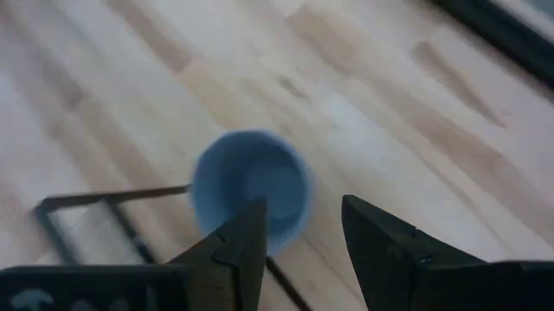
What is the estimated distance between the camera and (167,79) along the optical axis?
0.326m

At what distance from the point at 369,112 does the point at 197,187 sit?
172 mm

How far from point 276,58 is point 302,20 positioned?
0.153ft

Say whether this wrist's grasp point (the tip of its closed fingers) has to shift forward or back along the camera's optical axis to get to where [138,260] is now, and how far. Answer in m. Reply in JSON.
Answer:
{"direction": "forward", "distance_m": 0.052}

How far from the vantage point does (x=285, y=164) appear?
0.898 ft

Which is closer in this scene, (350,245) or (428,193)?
(350,245)

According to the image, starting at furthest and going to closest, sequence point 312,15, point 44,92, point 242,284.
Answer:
point 44,92
point 312,15
point 242,284

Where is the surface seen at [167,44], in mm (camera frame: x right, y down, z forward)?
(-130, -133, 329)

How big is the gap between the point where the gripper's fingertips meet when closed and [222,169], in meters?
0.134

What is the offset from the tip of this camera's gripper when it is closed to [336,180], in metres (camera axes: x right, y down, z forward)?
(0.046, 0.005, 0.164)

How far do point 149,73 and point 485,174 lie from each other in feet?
1.196

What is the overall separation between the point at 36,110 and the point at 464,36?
511 mm

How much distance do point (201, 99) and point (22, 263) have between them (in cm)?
33.0

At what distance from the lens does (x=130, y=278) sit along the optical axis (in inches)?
1.38

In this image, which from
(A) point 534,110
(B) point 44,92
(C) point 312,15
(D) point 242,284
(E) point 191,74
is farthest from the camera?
(B) point 44,92

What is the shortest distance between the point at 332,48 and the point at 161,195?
21.0 centimetres

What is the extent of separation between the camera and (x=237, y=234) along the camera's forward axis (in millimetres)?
72

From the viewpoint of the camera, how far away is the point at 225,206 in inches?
9.34

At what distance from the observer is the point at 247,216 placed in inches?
3.34

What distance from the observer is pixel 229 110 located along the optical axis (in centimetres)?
30.5

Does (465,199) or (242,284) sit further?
(465,199)

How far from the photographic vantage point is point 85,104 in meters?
0.355

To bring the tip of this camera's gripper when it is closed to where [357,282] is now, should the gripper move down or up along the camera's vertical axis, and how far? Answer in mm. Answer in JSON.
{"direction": "down", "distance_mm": 100}

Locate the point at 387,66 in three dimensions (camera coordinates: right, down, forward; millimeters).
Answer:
(104, -86, 266)

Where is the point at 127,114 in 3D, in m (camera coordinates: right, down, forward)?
(-0.182, -0.052, 0.338)

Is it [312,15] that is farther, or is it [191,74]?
[191,74]

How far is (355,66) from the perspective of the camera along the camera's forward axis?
0.899 feet
